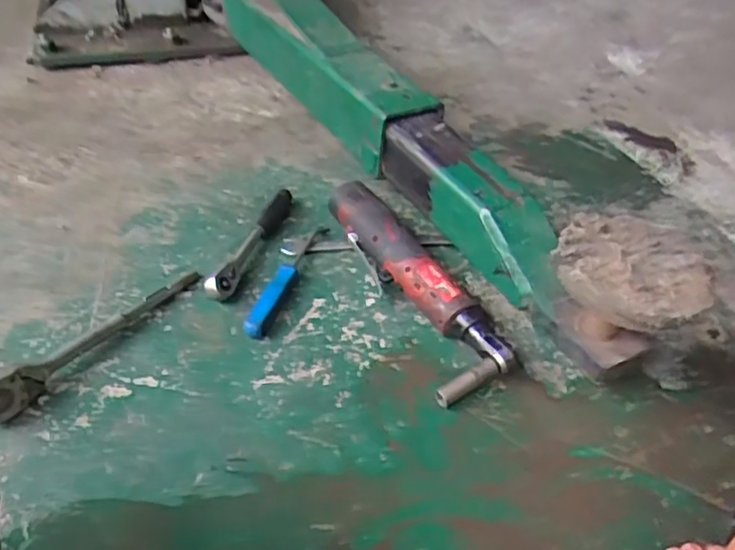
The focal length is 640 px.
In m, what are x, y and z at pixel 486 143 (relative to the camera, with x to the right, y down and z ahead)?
(0.179, -0.198, 0.950)

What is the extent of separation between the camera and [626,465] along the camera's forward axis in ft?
1.81

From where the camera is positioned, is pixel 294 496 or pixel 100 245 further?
pixel 100 245

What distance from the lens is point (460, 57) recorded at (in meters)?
1.17

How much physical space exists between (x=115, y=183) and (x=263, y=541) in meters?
0.53

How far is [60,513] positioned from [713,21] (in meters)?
1.53

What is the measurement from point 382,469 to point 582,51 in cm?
98.2

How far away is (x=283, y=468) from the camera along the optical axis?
530 mm

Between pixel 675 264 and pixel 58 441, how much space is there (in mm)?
535

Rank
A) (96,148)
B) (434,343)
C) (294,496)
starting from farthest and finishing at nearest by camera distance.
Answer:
(96,148)
(434,343)
(294,496)

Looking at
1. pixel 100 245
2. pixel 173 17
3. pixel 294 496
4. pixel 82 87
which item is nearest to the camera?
pixel 294 496

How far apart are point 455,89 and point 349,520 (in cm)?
77.5

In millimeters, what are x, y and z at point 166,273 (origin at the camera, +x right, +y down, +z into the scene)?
(-220, -2, 692)

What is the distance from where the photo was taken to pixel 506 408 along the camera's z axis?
1.931 feet

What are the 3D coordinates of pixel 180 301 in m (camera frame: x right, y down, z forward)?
(-0.195, 0.027, 0.661)

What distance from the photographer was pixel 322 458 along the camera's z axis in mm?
540

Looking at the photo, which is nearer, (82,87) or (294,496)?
(294,496)

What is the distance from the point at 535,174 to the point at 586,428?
0.42 m

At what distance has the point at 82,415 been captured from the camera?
55.2 cm

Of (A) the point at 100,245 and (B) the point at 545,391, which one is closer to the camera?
(B) the point at 545,391

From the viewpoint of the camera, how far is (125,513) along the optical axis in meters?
0.49

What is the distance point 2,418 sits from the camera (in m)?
0.54

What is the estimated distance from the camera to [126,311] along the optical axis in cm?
63.3
